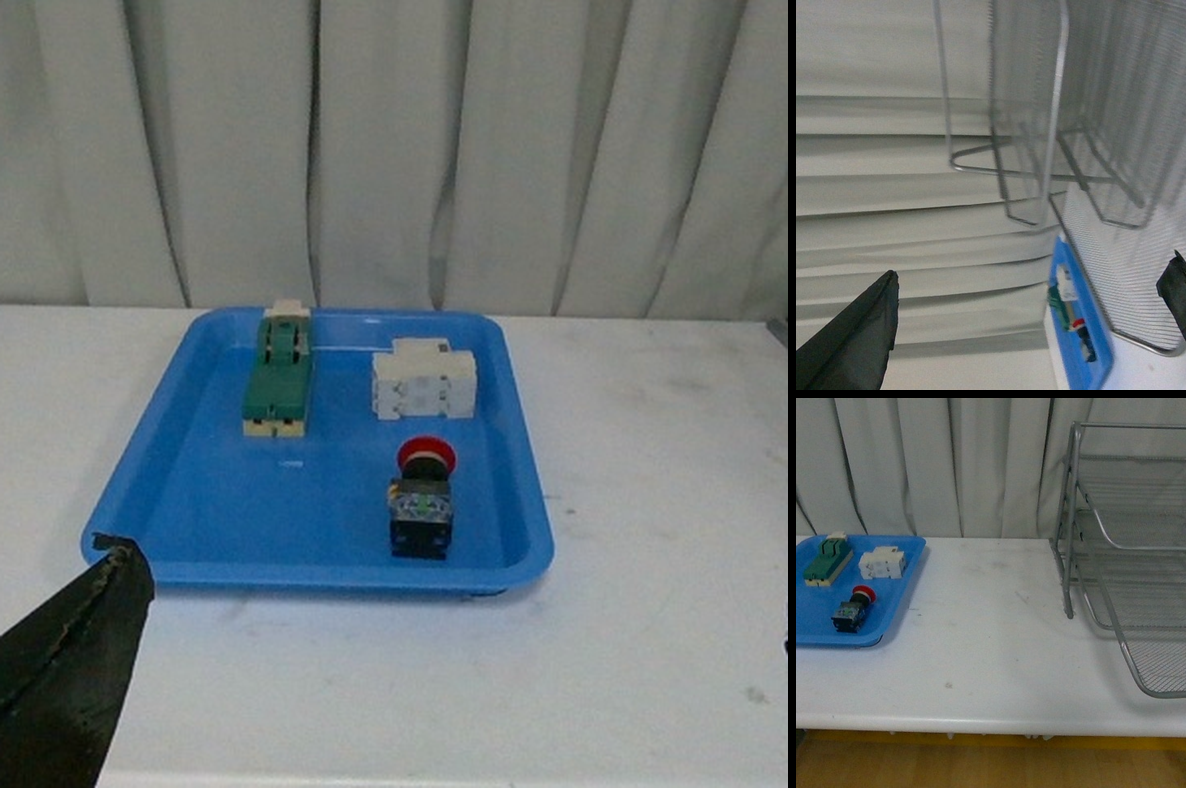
Operator: What is the fingertip distance to the button at [423, 499]?
A: 37cm B: 24cm C: 56cm D: 15cm
Robot: A: 37cm
